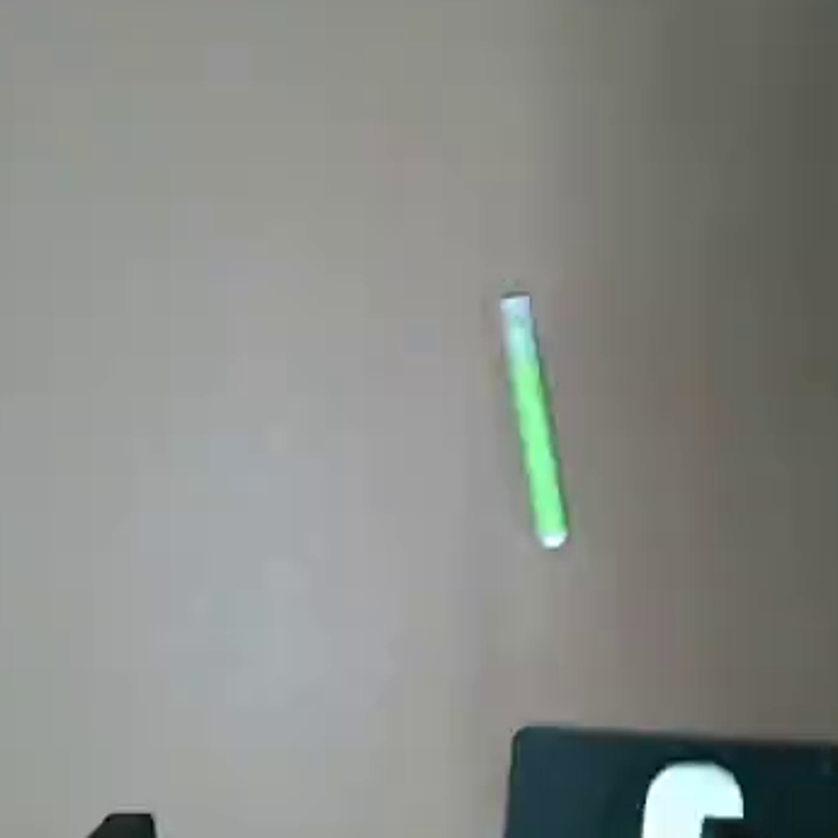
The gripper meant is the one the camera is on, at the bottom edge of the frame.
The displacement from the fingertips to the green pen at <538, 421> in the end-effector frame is 3 cm to the right, 6 cm up and 35 cm forward.
